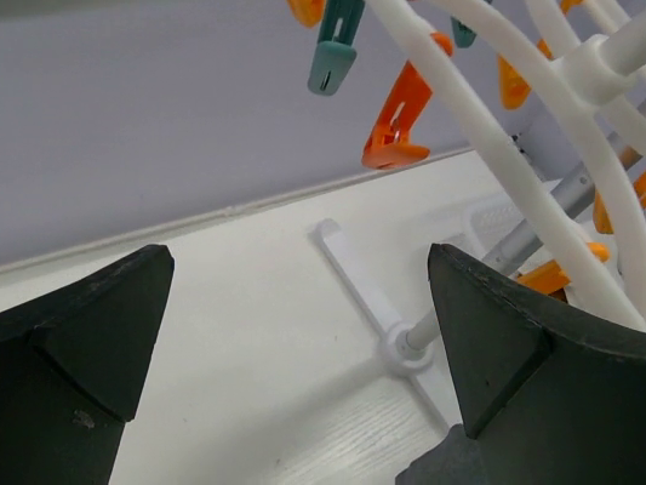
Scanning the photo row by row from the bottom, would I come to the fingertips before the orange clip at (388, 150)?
Yes.

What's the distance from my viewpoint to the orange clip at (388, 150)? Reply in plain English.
About 20 centimeters.

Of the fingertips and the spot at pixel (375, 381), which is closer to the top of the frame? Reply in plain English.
The fingertips are nearer the top of the frame than the spot at pixel (375, 381).

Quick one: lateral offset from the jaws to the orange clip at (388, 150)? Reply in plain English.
4 centimeters to the right, approximately.

